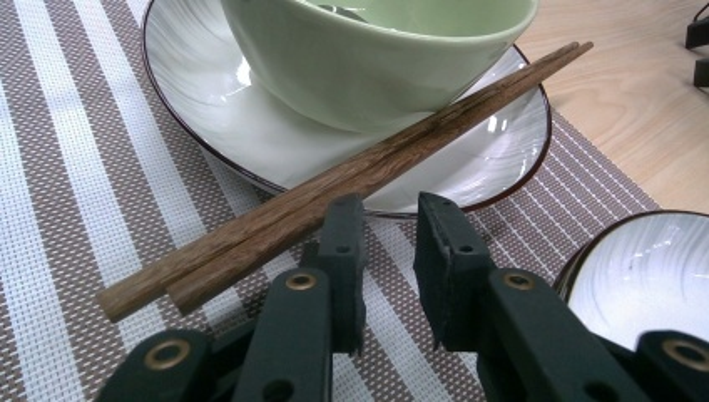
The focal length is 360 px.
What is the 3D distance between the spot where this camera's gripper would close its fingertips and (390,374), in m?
0.050

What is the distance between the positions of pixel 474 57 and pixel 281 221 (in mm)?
77

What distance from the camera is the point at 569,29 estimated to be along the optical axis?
31.2 centimetres

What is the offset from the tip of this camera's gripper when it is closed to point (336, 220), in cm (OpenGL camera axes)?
(-1.4, 0.3, 2.7)

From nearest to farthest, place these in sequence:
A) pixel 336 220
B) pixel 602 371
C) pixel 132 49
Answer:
pixel 602 371 → pixel 336 220 → pixel 132 49

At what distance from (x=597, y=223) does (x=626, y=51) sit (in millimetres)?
226

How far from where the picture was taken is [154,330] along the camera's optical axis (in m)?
0.105

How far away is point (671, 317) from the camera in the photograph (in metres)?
0.141

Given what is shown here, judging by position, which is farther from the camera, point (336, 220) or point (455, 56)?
point (455, 56)

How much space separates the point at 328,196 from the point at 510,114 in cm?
12.7

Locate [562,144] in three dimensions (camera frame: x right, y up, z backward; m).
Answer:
(0.123, 0.033, -0.214)

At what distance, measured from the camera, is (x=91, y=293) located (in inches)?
4.39

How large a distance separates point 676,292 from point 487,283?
12.8cm

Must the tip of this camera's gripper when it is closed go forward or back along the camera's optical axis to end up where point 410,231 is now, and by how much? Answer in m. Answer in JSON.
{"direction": "forward", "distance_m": 0.038}

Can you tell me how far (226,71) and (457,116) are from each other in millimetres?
109

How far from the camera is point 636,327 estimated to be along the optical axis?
0.440ft

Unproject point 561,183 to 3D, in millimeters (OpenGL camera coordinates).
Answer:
(111, 9, -194)

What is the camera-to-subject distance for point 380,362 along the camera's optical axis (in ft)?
0.396

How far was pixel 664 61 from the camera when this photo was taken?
12.76 inches

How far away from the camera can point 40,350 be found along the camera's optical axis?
10.1cm

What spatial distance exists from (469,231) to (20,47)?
20.1cm

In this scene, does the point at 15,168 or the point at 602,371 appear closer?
the point at 602,371

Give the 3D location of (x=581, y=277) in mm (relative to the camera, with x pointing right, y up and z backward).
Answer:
(71, -24, -113)

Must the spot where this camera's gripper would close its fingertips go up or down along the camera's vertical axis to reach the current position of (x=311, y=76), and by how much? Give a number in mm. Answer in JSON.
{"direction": "up", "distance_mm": 47}

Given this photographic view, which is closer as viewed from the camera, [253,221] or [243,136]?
[253,221]

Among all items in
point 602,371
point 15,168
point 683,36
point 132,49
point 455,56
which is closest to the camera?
point 602,371

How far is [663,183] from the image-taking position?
218mm
